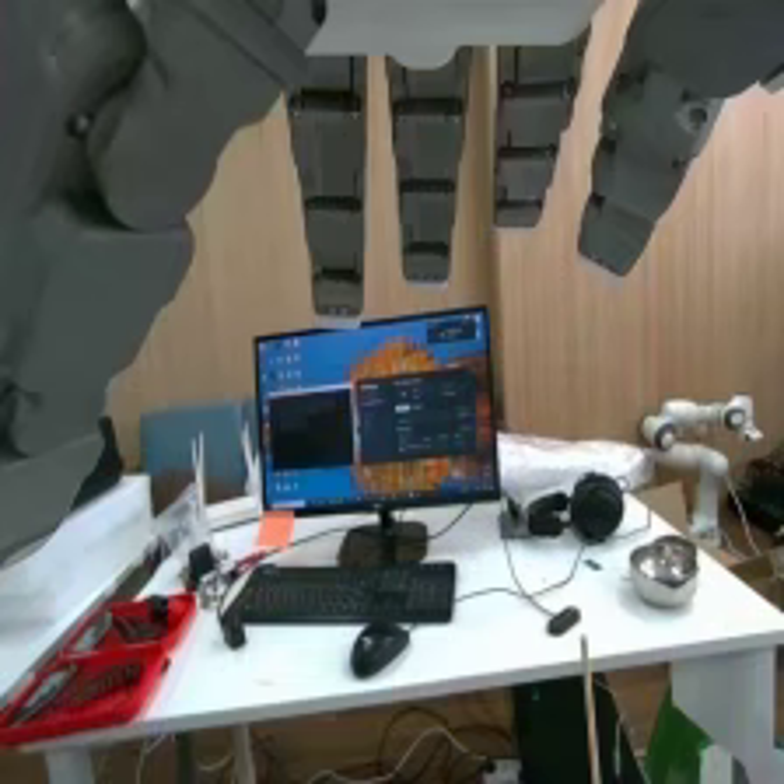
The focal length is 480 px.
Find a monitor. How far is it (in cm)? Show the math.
Location: (383, 418)
Edge pixels: (259, 433), (490, 417)
Span in the image = √((490 − 259)² + (433 − 417)²) = 232 px
Physical span ≈ 53.4 cm
Distance = focal length × physical span ÷ span in the image = 480 × 53.4 ÷ 232 = 110.5 cm
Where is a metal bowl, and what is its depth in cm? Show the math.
Location: (666, 572)
Edge pixels: (665, 537), (665, 607)
Span in the image = 607 − 537 = 70 px
Physical span ≈ 11.4 cm
Distance = focal length × physical span ÷ span in the image = 480 × 11.4 ÷ 70 = 78.2 cm
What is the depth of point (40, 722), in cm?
70.8
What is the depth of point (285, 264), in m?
2.69
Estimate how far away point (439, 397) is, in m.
1.07
